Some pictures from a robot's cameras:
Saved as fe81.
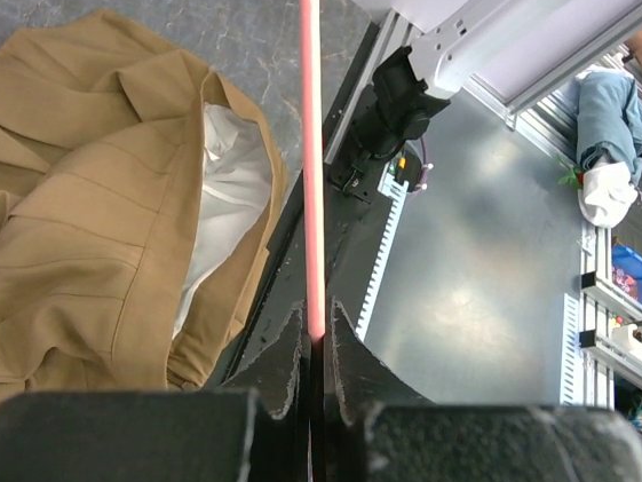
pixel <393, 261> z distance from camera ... 59 cm
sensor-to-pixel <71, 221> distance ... 37 cm
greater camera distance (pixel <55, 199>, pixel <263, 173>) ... pixel <263, 173>
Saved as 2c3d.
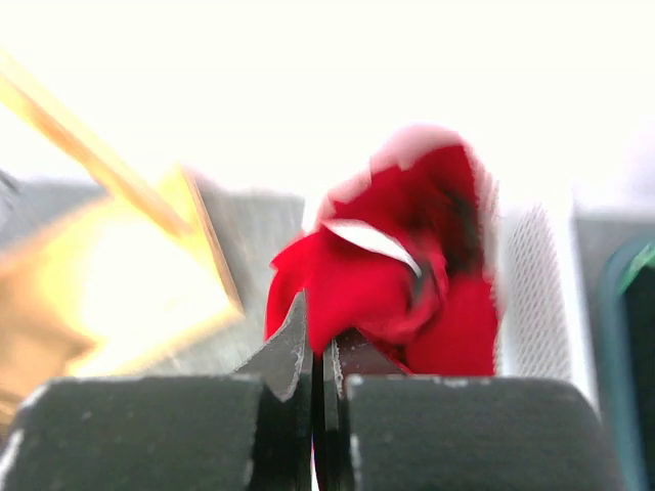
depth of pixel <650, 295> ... 38 cm
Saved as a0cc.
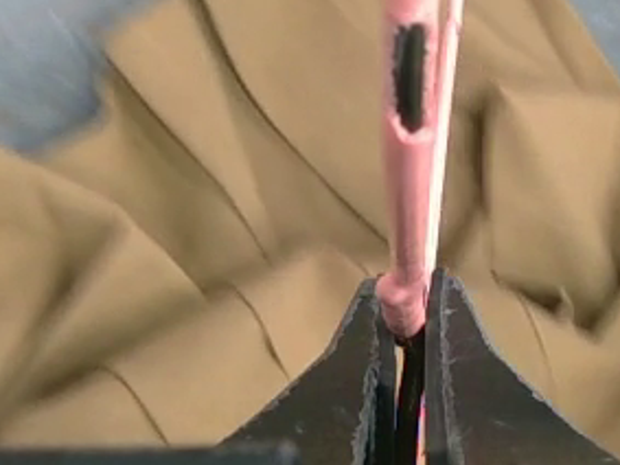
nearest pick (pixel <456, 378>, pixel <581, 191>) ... pixel <456, 378>
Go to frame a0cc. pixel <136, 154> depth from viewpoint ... 34 cm
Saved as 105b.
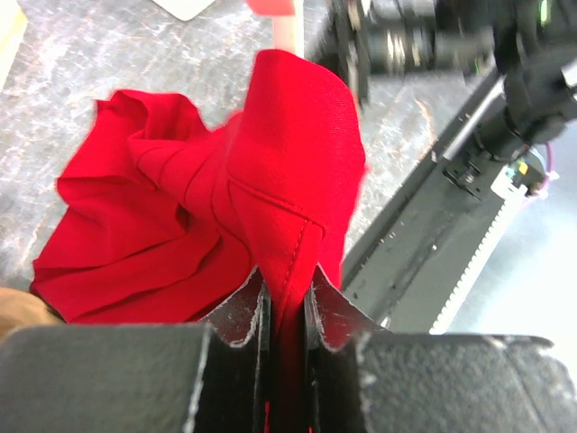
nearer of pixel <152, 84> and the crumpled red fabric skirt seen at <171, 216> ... the crumpled red fabric skirt seen at <171, 216>
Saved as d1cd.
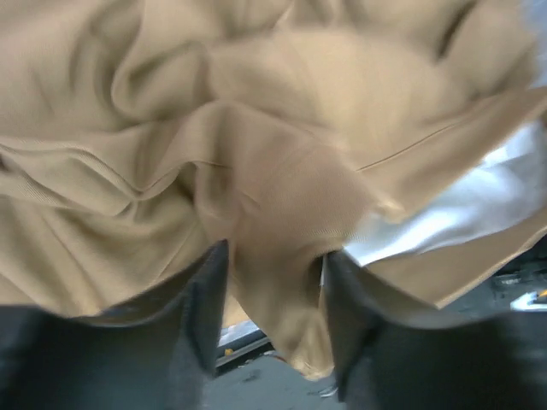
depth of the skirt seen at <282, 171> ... 15 cm
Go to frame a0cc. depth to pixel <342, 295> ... 32 cm
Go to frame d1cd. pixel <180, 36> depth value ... 18 cm
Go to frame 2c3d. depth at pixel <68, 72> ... 47 cm
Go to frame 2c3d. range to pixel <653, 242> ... 43 cm
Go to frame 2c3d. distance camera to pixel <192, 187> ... 63 cm
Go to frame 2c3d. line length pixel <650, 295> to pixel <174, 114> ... 56 cm
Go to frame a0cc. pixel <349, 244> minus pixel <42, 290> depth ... 8 cm
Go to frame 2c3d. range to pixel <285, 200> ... 63 cm
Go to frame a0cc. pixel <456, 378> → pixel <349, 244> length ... 27 cm
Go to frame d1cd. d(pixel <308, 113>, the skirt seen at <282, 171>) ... 7 cm
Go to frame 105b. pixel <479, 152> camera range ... 52 cm
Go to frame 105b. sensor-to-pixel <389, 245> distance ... 46 cm
